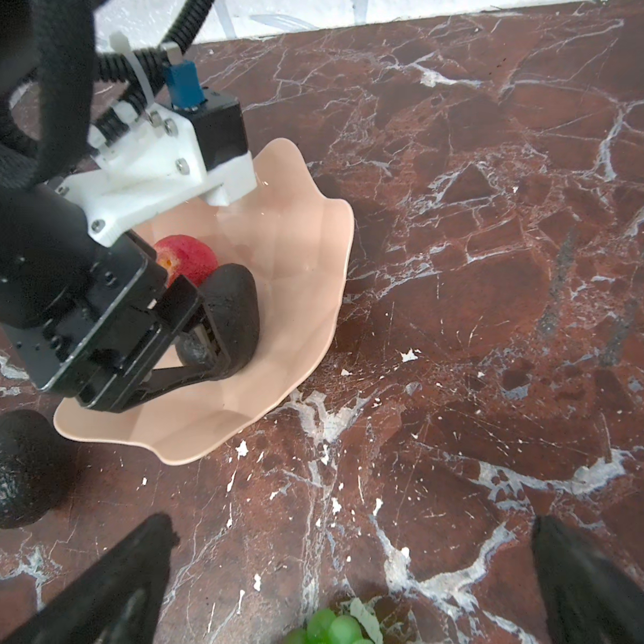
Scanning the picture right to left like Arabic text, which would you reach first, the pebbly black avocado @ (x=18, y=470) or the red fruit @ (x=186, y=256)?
the red fruit
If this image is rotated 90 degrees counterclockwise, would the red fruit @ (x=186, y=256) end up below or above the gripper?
below
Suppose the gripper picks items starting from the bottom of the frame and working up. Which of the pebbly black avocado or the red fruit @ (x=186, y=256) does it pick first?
the pebbly black avocado
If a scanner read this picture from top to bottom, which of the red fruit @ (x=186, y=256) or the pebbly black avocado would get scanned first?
the red fruit
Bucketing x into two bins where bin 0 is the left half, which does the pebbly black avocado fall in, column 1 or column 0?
column 0
